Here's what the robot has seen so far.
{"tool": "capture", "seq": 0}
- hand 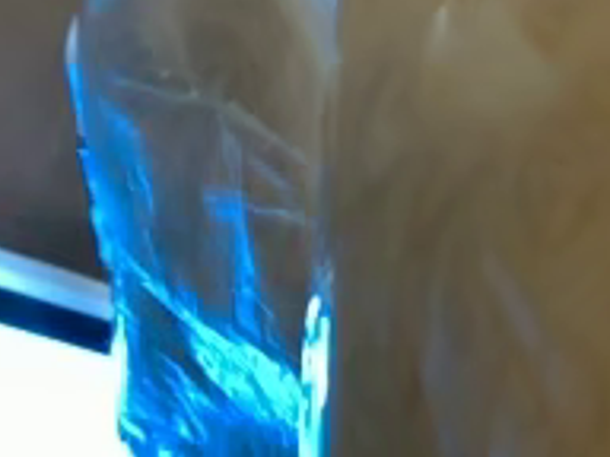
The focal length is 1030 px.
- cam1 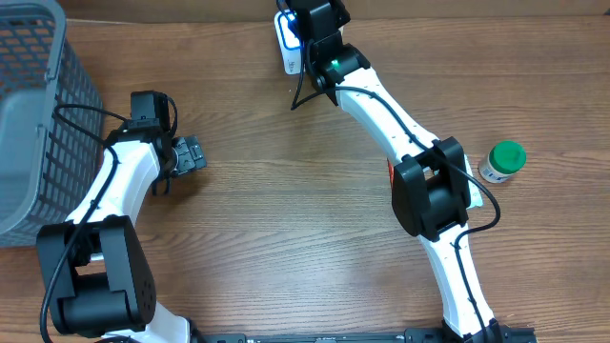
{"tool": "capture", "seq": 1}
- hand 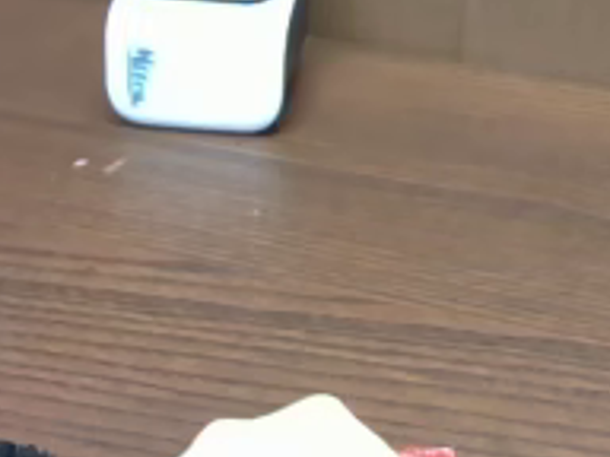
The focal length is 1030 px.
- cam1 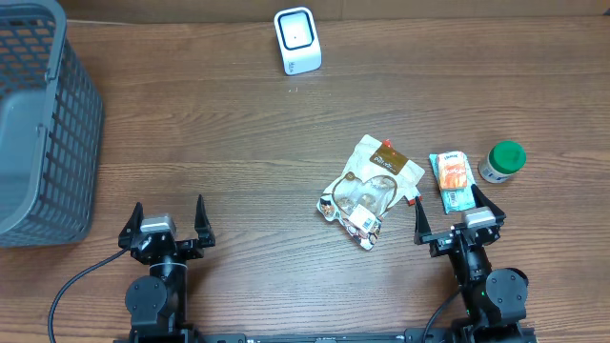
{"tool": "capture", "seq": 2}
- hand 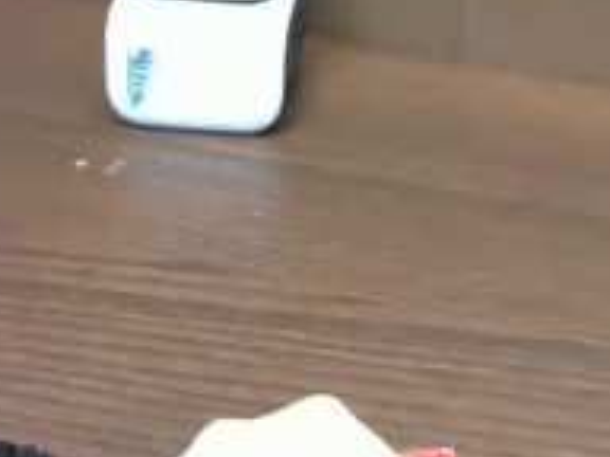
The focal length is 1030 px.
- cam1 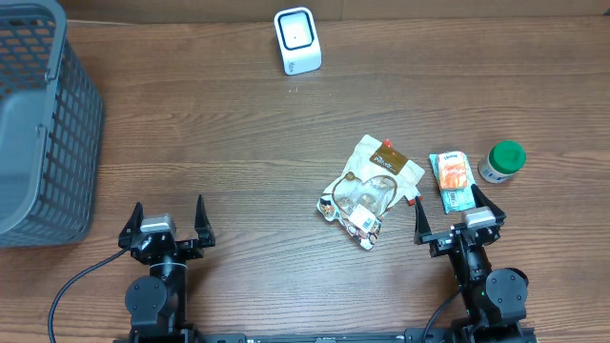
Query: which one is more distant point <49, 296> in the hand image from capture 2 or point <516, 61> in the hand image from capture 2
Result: point <516, 61> in the hand image from capture 2
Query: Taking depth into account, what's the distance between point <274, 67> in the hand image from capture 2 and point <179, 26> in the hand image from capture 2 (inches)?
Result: 2.0 inches
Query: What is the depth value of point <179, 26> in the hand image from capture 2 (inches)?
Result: 20.9 inches
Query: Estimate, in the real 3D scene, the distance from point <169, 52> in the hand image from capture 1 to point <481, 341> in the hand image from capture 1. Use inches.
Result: 9.0 inches
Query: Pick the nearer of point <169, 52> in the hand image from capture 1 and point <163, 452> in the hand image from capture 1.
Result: point <163, 452> in the hand image from capture 1
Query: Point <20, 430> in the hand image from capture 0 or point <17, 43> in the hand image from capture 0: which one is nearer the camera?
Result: point <20, 430> in the hand image from capture 0
